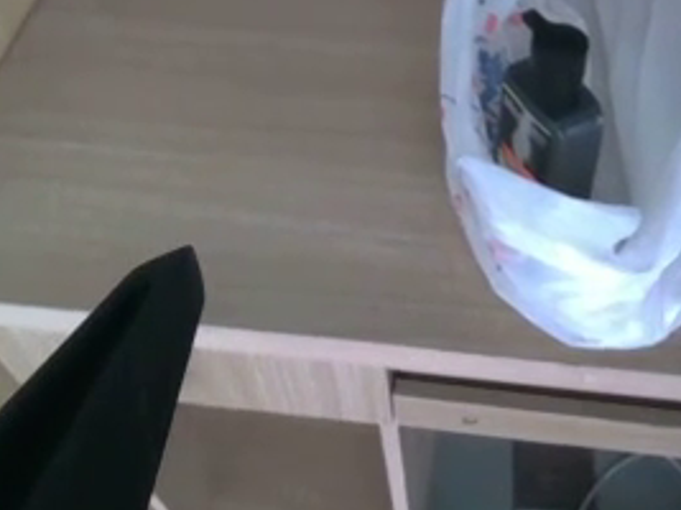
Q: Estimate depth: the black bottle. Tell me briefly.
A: From the viewpoint of this photo, the black bottle is 47.4 cm away.
